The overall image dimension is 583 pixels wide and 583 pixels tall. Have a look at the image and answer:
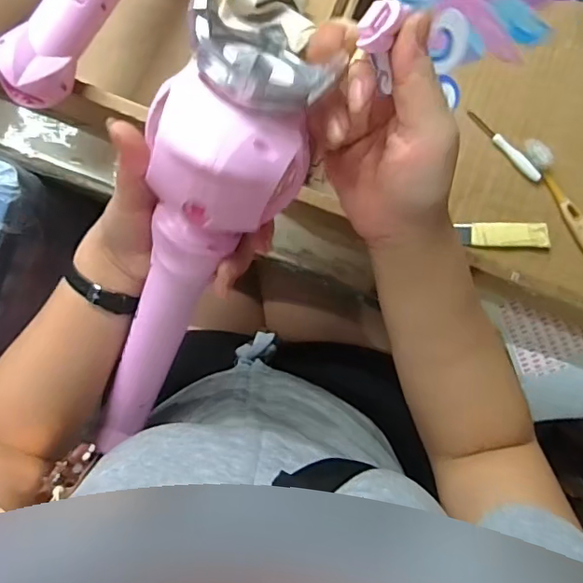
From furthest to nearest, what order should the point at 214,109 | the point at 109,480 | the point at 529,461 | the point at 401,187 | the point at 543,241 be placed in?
the point at 543,241 > the point at 529,461 > the point at 109,480 > the point at 401,187 > the point at 214,109

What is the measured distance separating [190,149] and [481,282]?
1.055ft

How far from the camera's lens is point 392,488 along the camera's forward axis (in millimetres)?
320

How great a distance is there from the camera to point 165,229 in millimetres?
297

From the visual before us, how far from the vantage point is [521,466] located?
0.353 meters

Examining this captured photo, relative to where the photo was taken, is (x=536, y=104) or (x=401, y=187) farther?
(x=536, y=104)

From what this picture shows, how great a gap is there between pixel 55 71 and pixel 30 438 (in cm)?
25.6

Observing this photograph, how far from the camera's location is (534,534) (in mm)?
286

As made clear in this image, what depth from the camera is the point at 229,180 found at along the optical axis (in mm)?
241

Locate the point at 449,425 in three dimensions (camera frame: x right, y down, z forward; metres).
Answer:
(0.107, 0.092, 0.361)

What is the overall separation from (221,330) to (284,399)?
128 mm

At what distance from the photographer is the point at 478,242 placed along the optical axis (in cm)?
45.6

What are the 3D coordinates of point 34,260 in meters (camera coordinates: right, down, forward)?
(-0.234, -0.028, 0.468)

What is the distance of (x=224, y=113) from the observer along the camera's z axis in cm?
24.2

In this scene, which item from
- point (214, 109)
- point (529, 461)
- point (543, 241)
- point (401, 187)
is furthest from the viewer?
point (543, 241)

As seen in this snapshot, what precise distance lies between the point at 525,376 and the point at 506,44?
28.3cm

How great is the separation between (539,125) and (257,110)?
330 mm

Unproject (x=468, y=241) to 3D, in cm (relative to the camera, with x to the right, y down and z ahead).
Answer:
(15.2, -4.3, 45.7)

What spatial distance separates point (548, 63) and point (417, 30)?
296 mm

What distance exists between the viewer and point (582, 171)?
47.3 cm

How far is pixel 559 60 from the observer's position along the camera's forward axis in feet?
1.542

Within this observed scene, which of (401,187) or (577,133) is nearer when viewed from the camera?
(401,187)

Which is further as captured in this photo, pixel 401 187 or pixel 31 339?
pixel 31 339
